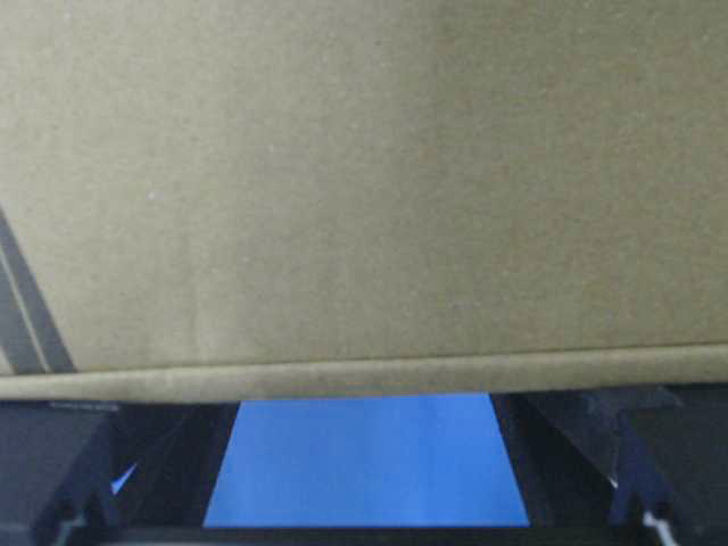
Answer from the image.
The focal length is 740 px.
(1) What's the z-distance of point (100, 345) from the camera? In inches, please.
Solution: 3.8 inches.
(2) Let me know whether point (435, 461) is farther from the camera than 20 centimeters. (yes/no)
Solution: Yes.
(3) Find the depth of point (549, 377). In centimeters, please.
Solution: 9.5 centimeters.
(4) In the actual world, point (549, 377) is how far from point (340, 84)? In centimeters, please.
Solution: 4.5 centimeters.
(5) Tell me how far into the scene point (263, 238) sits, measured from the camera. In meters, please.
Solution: 0.089 meters.
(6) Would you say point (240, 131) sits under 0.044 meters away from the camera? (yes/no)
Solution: No.
